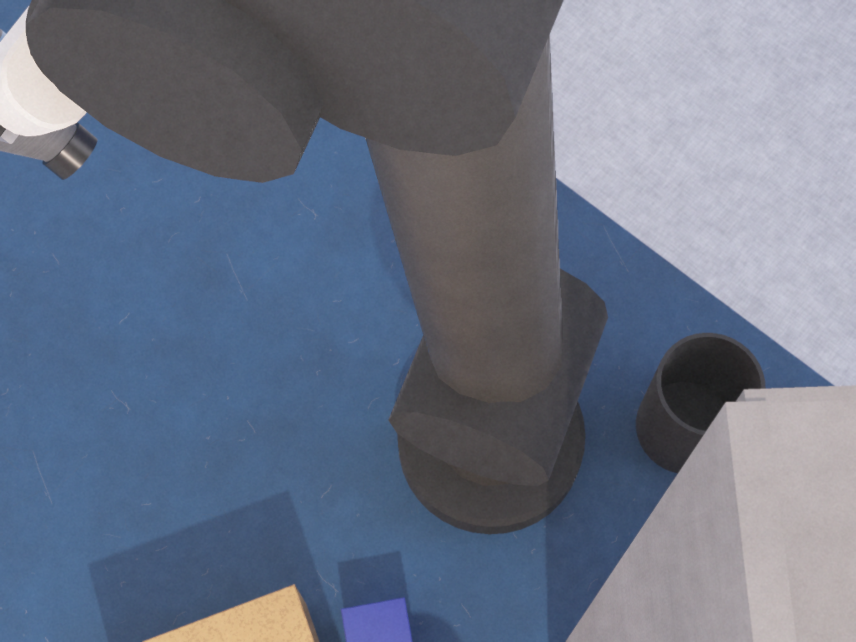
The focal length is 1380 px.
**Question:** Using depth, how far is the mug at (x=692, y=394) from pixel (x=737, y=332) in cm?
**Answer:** around 6.4 cm

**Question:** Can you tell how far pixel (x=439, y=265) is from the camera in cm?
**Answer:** around 62.0 cm

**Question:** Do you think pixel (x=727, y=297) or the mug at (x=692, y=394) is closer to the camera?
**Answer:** the mug at (x=692, y=394)

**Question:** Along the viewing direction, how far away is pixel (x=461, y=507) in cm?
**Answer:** around 96.2 cm

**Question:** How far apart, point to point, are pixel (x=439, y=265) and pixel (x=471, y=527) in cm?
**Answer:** around 39.3 cm

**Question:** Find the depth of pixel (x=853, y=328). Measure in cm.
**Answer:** around 190.8 cm

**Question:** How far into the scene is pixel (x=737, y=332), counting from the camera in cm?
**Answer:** around 104.2 cm

